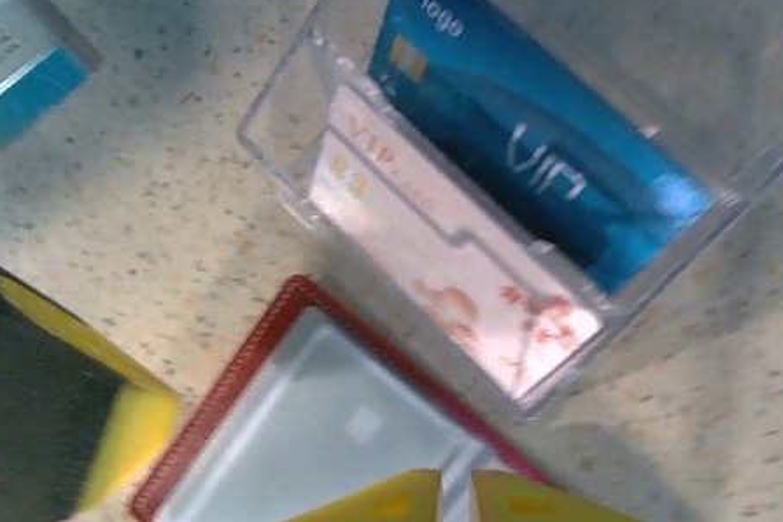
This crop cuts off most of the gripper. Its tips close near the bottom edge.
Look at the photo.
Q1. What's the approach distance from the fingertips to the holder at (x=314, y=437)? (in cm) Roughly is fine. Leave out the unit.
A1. 9

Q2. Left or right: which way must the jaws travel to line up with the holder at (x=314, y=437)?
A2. left

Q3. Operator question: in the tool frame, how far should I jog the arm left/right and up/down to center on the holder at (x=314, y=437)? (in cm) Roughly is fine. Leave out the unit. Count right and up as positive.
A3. [-4, -7]

